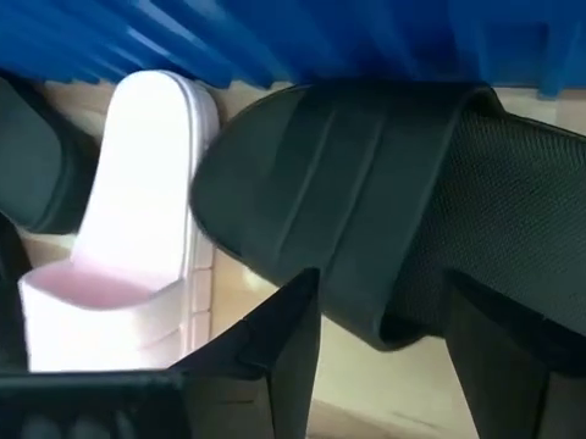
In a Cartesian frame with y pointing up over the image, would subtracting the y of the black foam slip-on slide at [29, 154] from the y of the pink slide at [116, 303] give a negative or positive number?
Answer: negative
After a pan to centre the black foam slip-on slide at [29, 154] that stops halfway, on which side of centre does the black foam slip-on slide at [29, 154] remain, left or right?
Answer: left
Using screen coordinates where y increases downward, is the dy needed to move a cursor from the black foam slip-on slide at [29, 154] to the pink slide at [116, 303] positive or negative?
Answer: positive
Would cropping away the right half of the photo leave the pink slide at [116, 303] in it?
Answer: yes
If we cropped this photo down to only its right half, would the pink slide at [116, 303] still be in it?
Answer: no
